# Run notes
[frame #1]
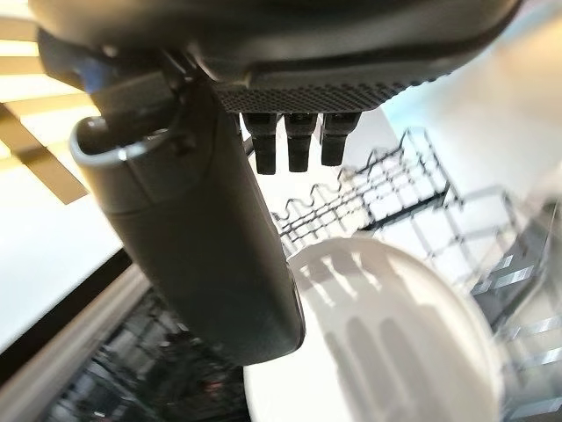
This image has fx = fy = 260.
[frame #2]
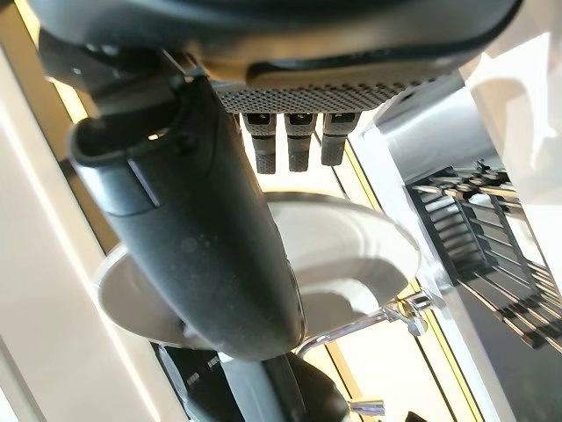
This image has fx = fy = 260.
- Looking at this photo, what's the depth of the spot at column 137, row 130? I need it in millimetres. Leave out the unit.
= 49
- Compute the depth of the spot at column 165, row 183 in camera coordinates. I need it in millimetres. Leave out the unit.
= 50
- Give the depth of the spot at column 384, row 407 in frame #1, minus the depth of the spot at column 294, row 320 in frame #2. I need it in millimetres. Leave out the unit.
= 108
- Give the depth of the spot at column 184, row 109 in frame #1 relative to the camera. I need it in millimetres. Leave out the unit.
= 47
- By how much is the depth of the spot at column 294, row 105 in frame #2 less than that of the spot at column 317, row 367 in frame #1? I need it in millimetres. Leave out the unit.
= 143
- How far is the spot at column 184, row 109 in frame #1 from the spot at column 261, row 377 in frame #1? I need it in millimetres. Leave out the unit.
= 260
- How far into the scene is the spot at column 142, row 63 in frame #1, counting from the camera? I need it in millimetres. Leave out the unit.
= 44
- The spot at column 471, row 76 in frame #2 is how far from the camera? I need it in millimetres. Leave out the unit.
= 142
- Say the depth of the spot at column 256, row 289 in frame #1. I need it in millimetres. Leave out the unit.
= 66
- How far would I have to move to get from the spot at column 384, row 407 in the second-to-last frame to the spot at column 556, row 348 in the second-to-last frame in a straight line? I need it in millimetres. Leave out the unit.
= 153
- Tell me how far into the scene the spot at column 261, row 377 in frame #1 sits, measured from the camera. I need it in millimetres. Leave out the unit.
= 248
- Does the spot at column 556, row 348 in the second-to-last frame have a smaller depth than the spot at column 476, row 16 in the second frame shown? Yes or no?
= no
